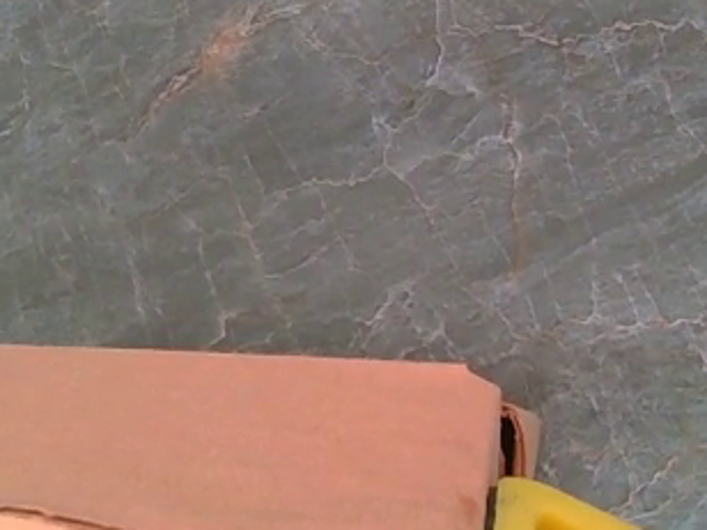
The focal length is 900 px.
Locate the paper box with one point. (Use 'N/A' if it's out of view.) 86,441
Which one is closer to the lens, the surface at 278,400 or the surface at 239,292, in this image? the surface at 278,400
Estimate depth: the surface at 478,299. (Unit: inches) 8.4 inches
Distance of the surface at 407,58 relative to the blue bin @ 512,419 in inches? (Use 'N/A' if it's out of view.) N/A
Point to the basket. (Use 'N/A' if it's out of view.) N/A
